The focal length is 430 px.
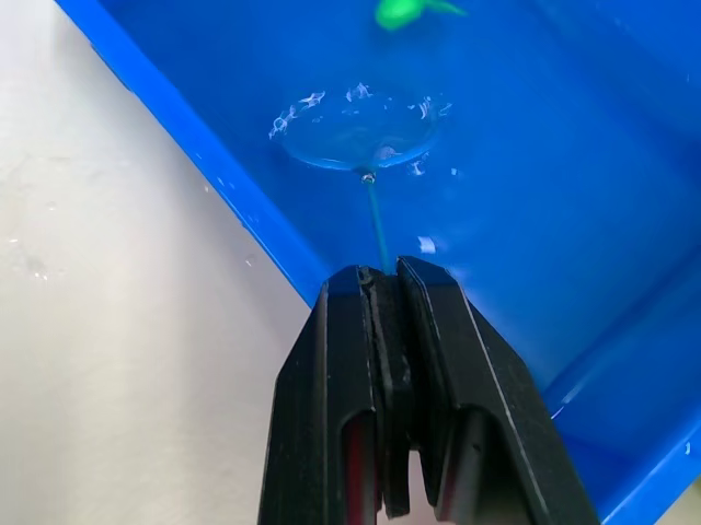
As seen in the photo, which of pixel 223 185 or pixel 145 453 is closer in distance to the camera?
pixel 223 185

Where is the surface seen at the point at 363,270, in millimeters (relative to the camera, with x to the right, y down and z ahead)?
(2, 2, 85)

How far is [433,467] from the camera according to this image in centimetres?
6.1

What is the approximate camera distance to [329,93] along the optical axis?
0.586 feet

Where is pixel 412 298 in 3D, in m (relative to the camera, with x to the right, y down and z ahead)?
(0.010, 0.006, 0.072)

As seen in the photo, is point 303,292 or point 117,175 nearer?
point 303,292

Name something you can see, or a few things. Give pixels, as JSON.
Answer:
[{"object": "small round net", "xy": [357, 130]}]

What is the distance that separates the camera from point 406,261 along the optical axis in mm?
84

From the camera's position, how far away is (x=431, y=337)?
62mm

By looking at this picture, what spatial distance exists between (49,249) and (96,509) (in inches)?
4.29

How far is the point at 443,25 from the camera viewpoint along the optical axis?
0.190 meters

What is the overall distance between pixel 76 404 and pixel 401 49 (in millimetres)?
201

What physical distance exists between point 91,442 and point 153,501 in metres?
0.034

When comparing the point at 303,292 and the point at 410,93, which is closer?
the point at 303,292

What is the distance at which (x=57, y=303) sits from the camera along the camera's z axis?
7.13 inches

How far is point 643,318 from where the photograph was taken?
0.532 feet

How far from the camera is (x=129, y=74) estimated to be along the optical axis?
0.416 ft

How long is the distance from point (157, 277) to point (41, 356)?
0.189 ft
